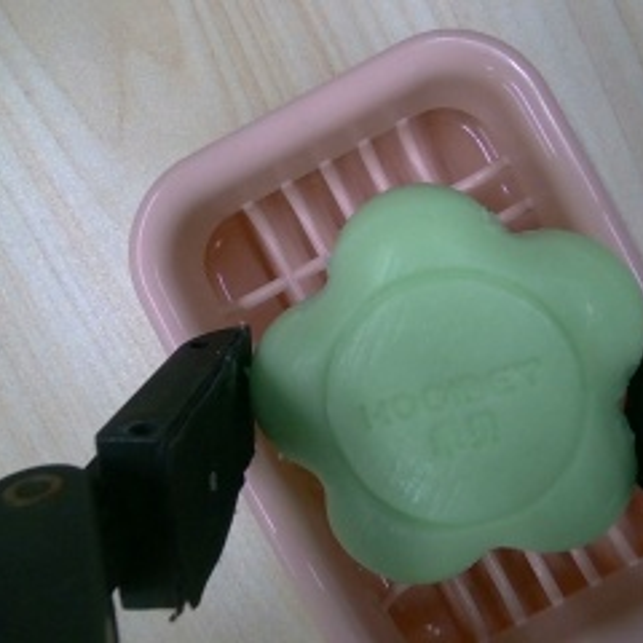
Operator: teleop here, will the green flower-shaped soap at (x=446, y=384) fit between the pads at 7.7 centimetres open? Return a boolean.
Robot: True
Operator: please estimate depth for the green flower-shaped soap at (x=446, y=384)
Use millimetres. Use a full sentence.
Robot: The camera is separated from the green flower-shaped soap at (x=446, y=384) by 86 millimetres.
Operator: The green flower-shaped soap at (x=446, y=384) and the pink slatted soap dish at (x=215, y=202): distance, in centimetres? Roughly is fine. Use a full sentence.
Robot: The green flower-shaped soap at (x=446, y=384) and the pink slatted soap dish at (x=215, y=202) sit about 6 centimetres from each other.
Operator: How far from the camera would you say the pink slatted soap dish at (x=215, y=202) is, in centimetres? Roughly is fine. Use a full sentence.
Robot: The pink slatted soap dish at (x=215, y=202) is at a depth of 11 centimetres.
